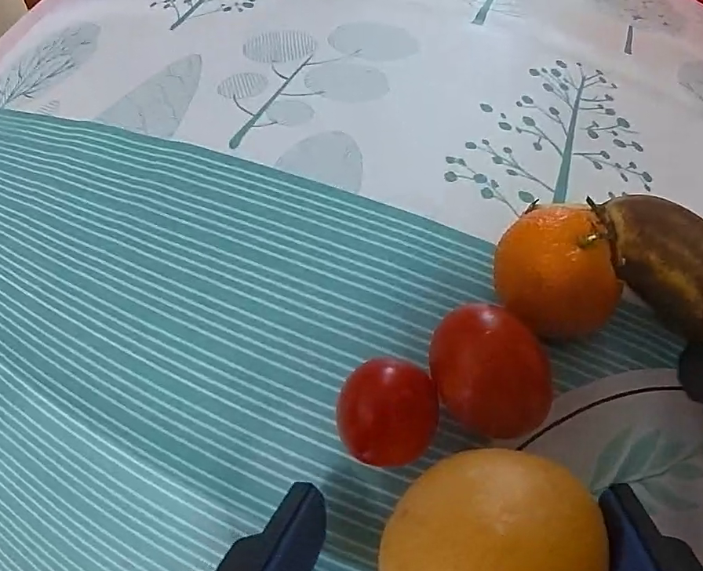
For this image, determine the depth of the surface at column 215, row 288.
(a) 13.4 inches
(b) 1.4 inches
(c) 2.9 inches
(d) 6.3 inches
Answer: d
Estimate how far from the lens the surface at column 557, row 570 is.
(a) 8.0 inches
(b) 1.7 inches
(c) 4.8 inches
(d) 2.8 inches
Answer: d
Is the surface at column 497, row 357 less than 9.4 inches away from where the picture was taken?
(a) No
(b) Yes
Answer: b
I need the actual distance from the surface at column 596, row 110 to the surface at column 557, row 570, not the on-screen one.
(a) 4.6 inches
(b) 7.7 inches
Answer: b
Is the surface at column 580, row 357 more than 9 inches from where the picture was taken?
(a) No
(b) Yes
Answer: a
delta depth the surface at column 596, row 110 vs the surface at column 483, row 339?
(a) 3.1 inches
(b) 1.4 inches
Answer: a
